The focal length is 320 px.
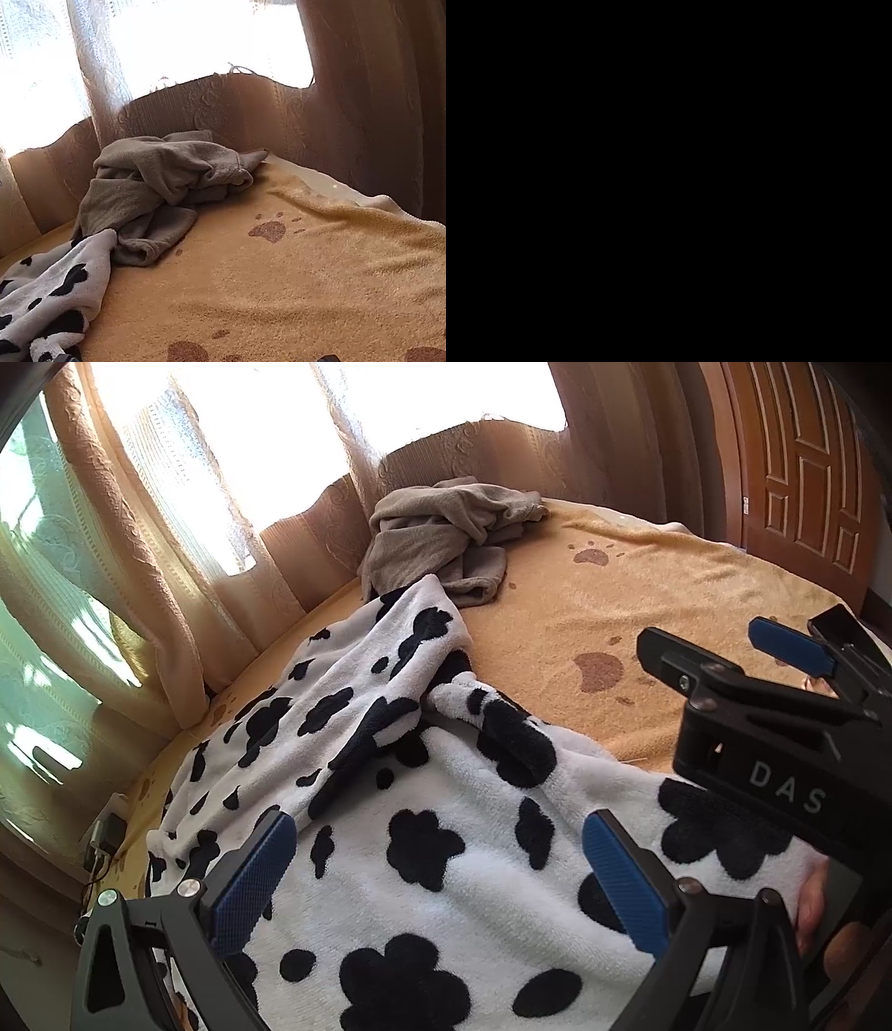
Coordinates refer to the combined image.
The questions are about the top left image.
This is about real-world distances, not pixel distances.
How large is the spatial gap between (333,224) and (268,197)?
0.112m

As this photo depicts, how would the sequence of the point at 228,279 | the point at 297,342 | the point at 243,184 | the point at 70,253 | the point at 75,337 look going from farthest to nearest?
the point at 243,184 → the point at 70,253 → the point at 228,279 → the point at 75,337 → the point at 297,342

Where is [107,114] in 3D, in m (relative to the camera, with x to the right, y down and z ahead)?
(-0.181, -0.114, 0.490)

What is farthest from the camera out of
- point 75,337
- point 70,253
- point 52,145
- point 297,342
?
point 52,145

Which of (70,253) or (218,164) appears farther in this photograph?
(218,164)

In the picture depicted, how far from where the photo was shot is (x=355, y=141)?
0.664 meters

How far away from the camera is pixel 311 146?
0.578 m

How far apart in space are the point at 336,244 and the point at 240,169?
0.543 feet

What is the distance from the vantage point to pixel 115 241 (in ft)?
1.117

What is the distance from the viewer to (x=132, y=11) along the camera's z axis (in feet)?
1.597

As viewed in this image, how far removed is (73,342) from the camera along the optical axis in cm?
20.6

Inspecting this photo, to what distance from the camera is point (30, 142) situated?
1.543 ft

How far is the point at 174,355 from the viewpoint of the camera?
0.644 ft

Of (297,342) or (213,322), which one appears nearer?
(297,342)

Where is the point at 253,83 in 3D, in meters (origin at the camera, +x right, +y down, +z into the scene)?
(0.055, -0.180, 0.569)

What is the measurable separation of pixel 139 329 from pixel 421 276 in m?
0.229

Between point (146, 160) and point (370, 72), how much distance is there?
20.32 inches

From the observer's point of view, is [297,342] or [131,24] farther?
[131,24]

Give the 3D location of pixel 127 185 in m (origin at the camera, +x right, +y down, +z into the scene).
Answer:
(-0.115, 0.003, 0.383)

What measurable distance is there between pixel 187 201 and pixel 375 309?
276 millimetres

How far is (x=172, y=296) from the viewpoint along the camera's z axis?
26.1 centimetres

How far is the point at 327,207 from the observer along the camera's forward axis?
320 mm

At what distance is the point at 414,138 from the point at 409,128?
2.8 cm
